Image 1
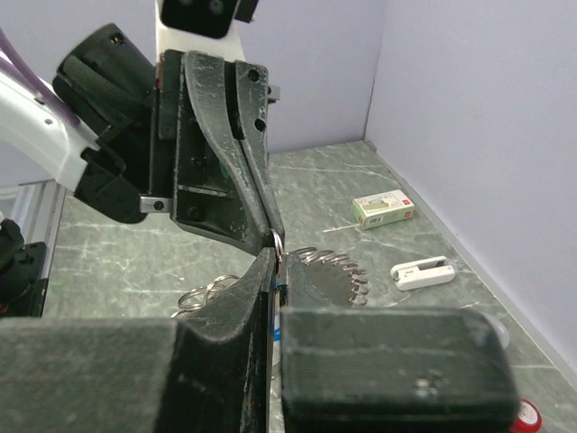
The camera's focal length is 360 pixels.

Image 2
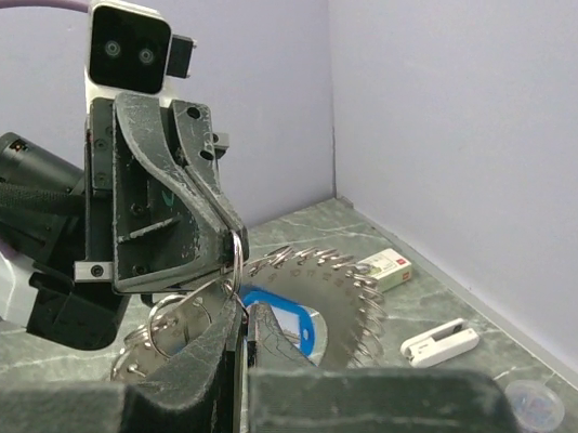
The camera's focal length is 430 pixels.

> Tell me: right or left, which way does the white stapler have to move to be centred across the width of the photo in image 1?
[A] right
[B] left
B
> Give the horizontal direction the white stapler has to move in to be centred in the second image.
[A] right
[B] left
B
